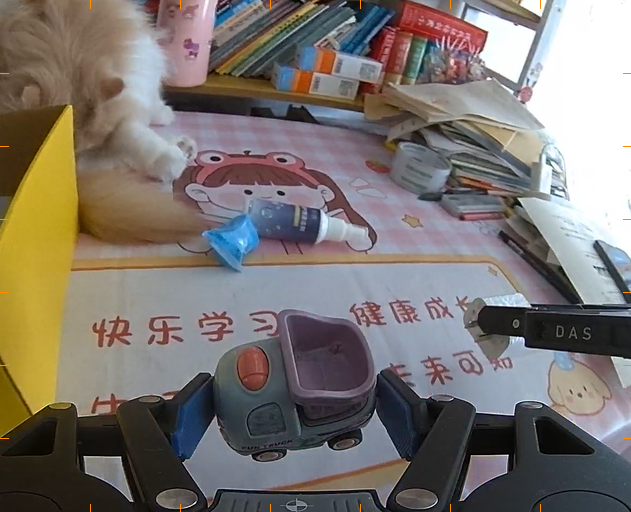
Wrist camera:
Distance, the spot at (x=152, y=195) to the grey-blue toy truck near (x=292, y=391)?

roughly 27.7 cm

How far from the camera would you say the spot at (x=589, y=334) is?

roughly 16.1 cm

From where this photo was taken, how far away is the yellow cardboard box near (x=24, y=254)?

roughly 16.2 cm

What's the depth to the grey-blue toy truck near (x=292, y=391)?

roughly 11.2 cm

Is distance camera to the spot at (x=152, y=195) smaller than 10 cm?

nope

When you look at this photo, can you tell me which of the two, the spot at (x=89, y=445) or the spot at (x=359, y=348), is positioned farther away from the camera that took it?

the spot at (x=359, y=348)

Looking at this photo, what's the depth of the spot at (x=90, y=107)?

roughly 32.3 cm

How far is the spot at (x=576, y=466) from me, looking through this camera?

roughly 5.9 cm

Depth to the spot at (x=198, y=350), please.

roughly 26.0 cm

